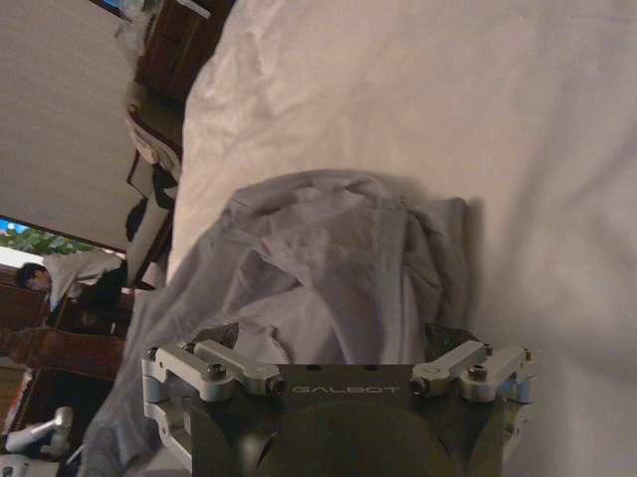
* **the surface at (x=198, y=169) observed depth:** 1.0 metres.
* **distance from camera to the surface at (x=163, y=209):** 3.4 metres.
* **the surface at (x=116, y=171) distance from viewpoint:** 3.9 metres.
